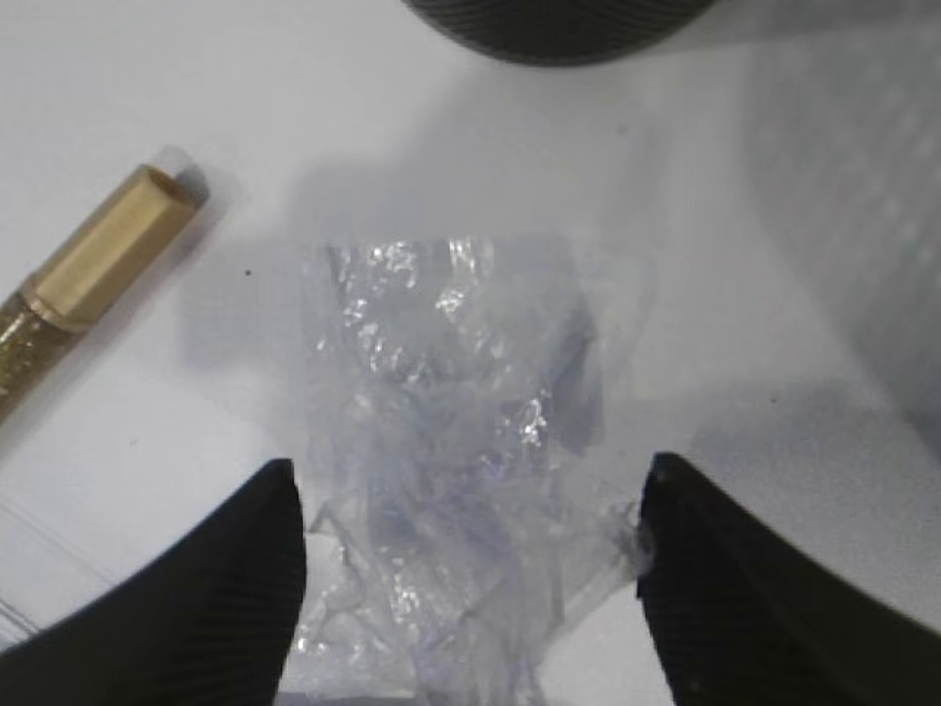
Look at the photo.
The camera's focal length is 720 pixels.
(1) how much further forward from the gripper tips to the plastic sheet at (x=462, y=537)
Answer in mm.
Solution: 13mm
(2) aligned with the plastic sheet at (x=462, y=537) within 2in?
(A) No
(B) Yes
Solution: B
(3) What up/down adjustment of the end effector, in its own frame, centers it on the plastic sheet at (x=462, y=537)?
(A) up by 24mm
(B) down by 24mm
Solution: B
